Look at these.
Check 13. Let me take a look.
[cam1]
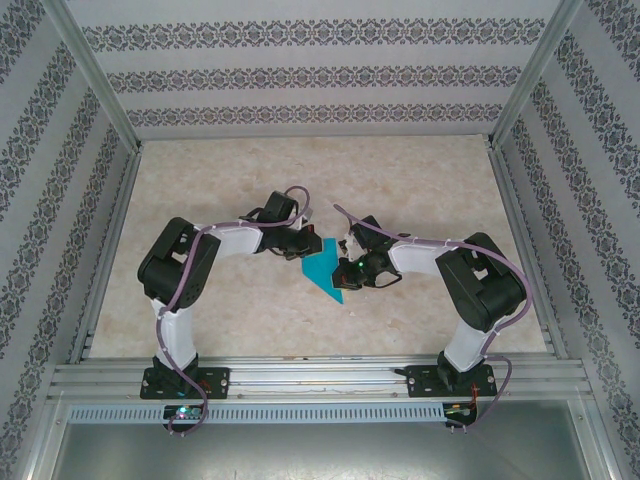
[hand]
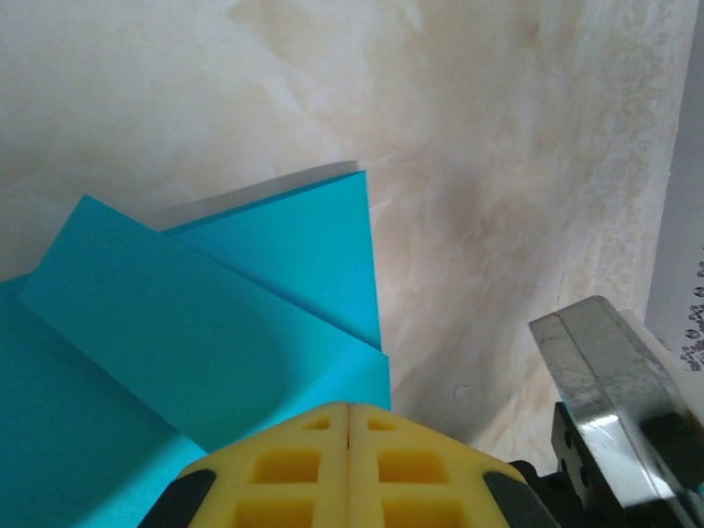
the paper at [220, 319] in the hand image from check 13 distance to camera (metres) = 0.09
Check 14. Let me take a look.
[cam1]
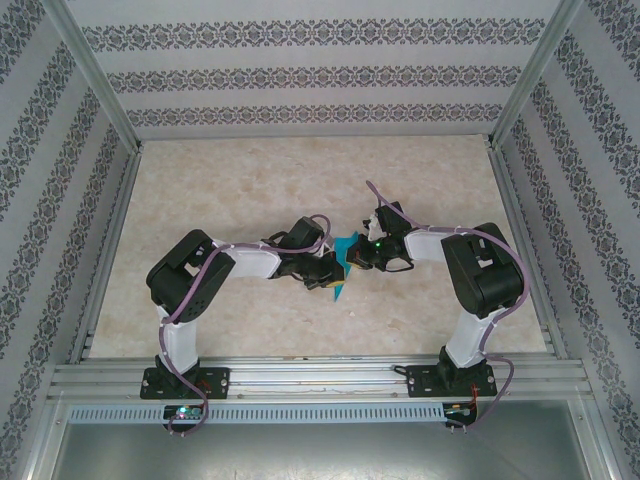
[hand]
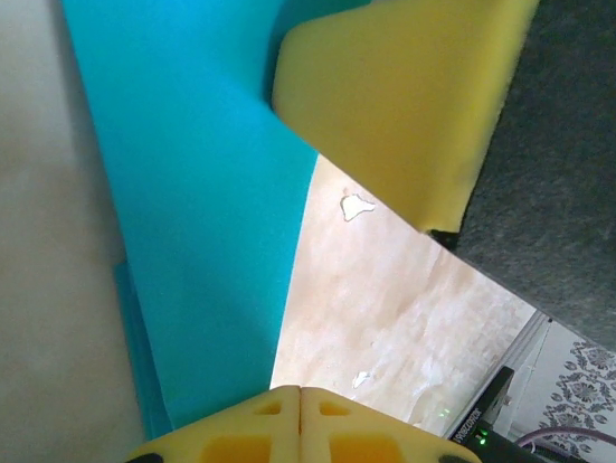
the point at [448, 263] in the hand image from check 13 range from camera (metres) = 0.16
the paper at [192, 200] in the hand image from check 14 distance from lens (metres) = 0.07
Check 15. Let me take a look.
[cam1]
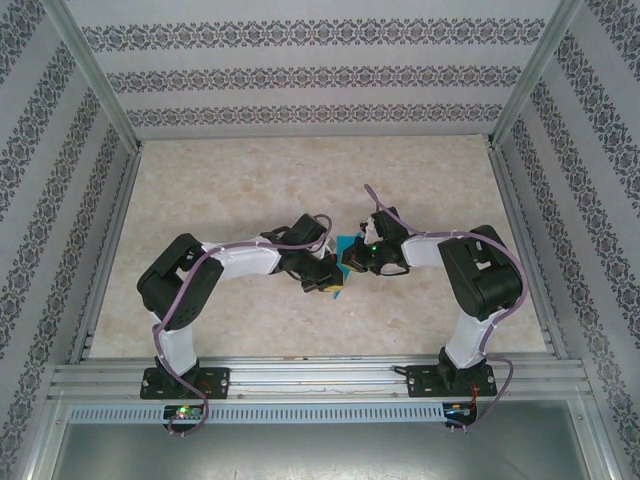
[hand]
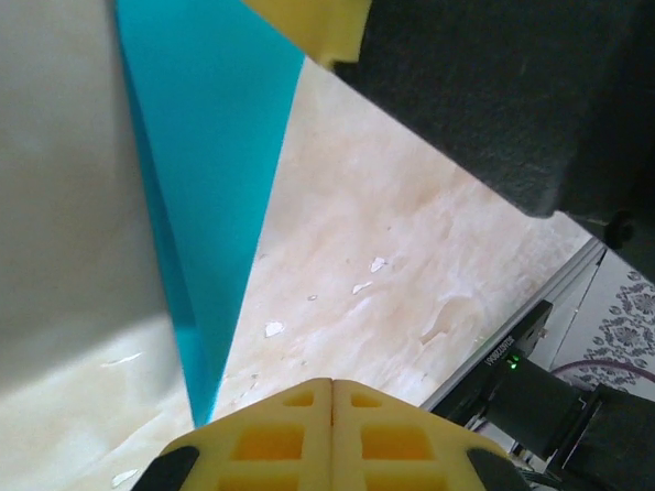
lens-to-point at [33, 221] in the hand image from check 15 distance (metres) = 0.07
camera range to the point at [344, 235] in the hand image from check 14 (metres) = 0.11
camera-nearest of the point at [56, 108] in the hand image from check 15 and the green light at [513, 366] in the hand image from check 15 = point at [56, 108] in the hand image from check 15
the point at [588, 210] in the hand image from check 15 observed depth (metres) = 0.06
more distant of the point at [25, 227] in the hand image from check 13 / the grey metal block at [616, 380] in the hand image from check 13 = grey metal block at [616, 380] in the hand image from check 13
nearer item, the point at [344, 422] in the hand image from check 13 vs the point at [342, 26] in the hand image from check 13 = point at [344, 422] in the hand image from check 13
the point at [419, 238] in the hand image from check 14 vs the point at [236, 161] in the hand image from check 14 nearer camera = point at [236, 161] in the hand image from check 14
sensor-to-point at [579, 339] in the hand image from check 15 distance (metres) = 0.63
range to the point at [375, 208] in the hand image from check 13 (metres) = 0.12
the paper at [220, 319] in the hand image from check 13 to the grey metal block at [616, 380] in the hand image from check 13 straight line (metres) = 0.09
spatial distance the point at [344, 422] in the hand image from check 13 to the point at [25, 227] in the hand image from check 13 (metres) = 0.06
